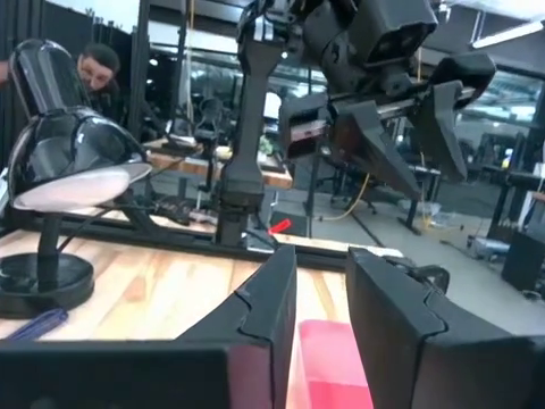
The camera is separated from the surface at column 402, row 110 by 29.5 cm.
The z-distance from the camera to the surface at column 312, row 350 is 38.4 cm.
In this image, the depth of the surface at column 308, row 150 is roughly 30.1 cm.
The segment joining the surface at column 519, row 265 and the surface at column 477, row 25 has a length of 298.2 cm.
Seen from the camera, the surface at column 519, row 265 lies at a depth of 303.2 cm.
